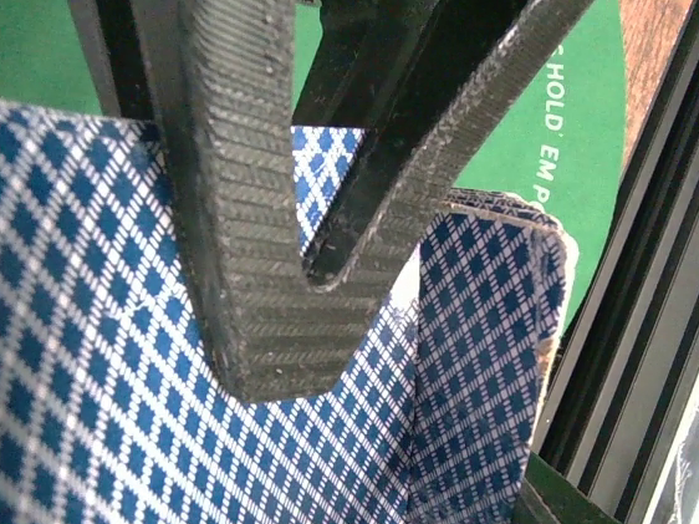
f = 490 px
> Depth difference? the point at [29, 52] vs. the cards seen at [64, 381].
17.7 cm behind.
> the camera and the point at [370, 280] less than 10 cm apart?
Yes
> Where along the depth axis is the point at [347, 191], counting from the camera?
The camera is 6.2 cm from the point at [347, 191].
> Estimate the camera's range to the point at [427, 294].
Close to 7.2 cm.
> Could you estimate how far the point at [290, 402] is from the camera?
6.1 cm or so.
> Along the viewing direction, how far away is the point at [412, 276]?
The depth is 7.2 cm.
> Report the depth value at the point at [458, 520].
It's about 7.2 cm away.
